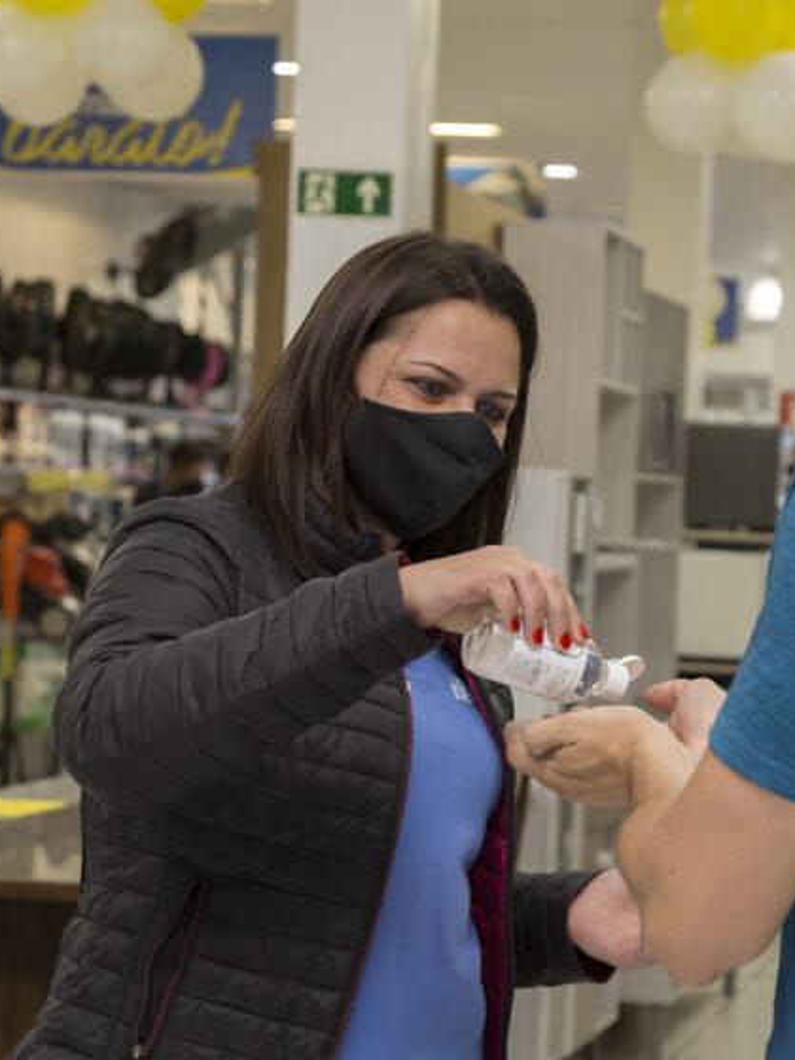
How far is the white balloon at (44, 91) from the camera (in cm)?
710.9
